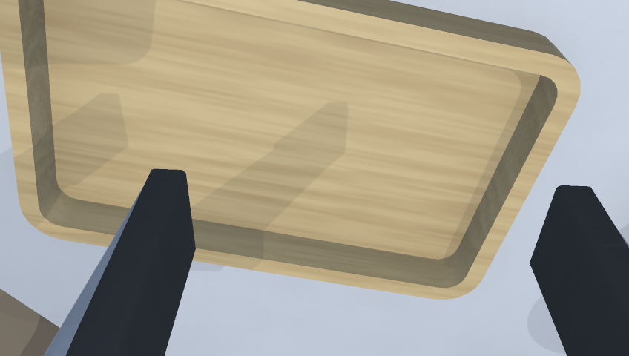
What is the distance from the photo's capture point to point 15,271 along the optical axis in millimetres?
268

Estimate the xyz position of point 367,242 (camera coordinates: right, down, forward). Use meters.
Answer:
(0.024, 0.029, 0.250)

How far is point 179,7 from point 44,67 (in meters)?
0.055

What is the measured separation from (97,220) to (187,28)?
9.1 centimetres

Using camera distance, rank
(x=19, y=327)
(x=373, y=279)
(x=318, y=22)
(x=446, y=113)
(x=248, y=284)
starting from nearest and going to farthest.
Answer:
(x=318, y=22) → (x=446, y=113) → (x=373, y=279) → (x=248, y=284) → (x=19, y=327)

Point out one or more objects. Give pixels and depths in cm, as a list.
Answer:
- tray (287, 130): 21.7 cm

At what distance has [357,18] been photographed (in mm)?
173

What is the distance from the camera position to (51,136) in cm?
21.8

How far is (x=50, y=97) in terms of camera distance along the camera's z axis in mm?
210

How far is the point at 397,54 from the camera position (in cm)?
19.9

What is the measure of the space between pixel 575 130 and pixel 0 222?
0.249m

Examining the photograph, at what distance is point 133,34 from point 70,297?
150mm

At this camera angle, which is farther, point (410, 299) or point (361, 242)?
point (410, 299)

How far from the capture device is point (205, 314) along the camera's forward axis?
11.19 inches

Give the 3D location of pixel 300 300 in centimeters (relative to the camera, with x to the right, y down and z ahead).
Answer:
(-0.7, 6.1, 27.7)

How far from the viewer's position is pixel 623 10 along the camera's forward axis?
19.1 centimetres

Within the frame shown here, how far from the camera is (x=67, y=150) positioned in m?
0.224

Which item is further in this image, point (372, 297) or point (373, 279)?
point (372, 297)
